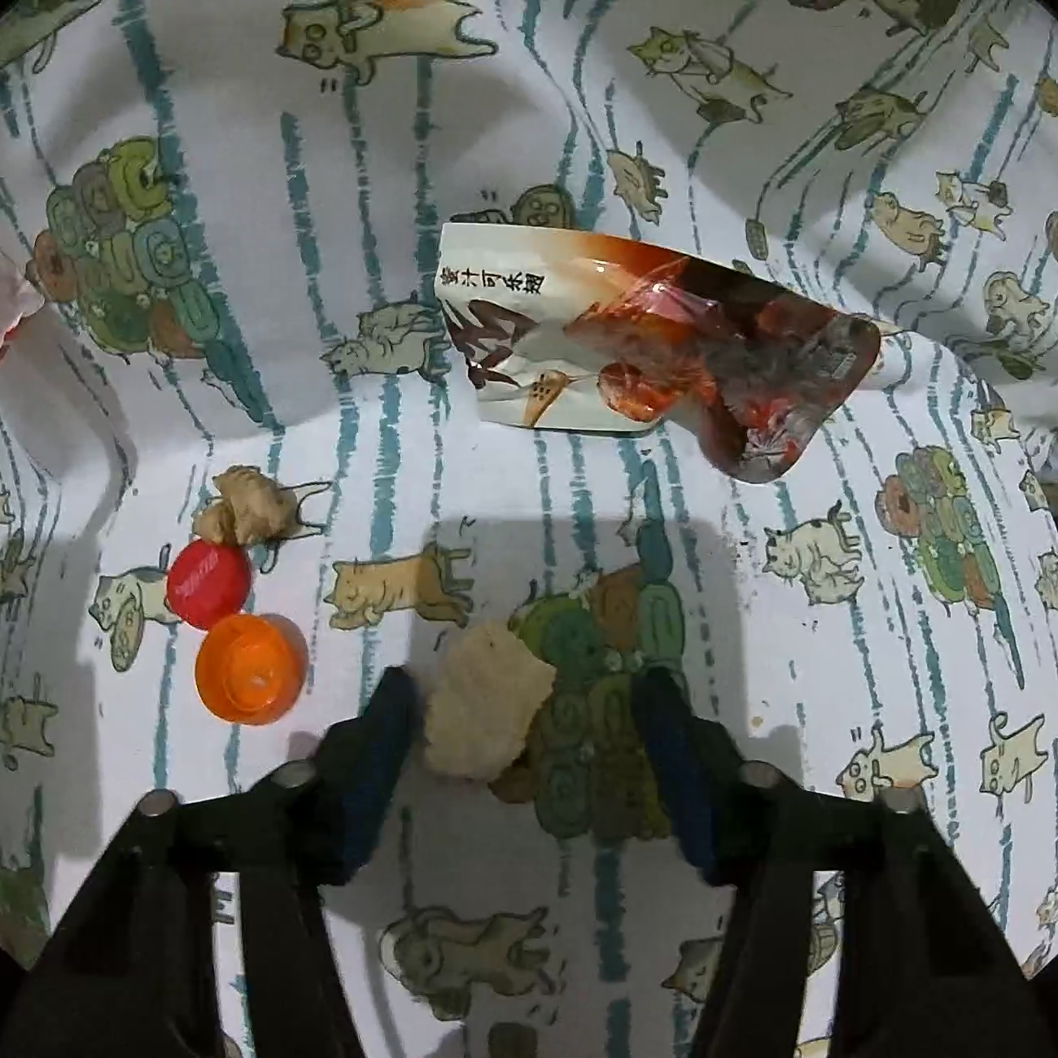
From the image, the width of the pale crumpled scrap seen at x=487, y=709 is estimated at 2.6 cm.
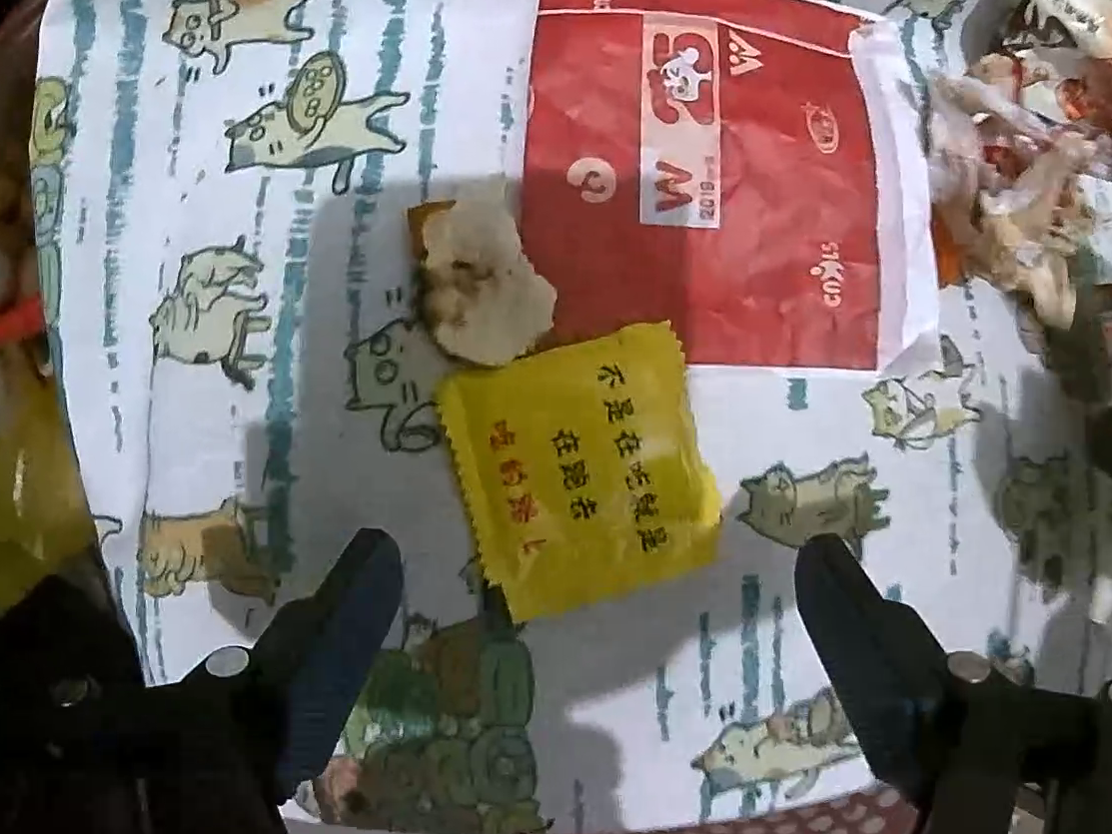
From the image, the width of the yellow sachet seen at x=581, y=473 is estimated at 5.6 cm.
